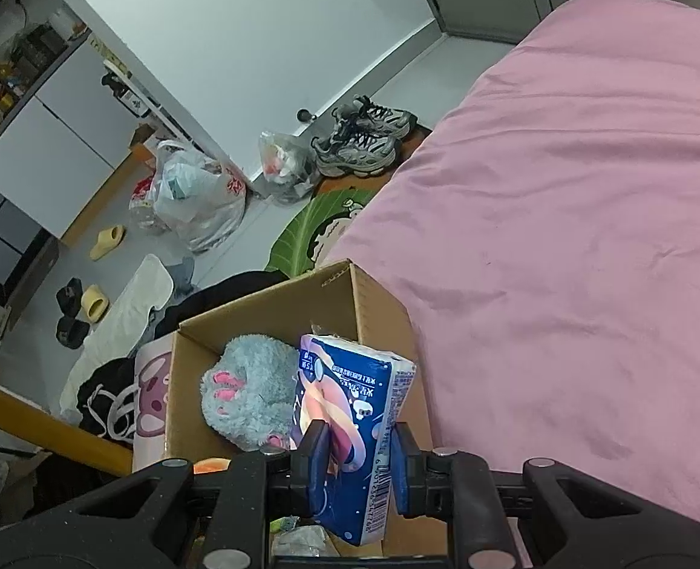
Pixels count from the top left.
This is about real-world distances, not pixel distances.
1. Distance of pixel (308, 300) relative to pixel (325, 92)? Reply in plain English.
Pixel (308, 300) lies at a distance from pixel (325, 92) of about 121.8 cm.
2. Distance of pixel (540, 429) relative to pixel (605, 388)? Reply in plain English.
Pixel (540, 429) lies at a distance from pixel (605, 388) of about 5.0 cm.
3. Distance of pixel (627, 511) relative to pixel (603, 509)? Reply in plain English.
Pixel (627, 511) lies at a distance from pixel (603, 509) of about 0.6 cm.
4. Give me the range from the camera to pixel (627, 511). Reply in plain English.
Along the camera's viewing axis, pixel (627, 511) is 6.3 cm out.
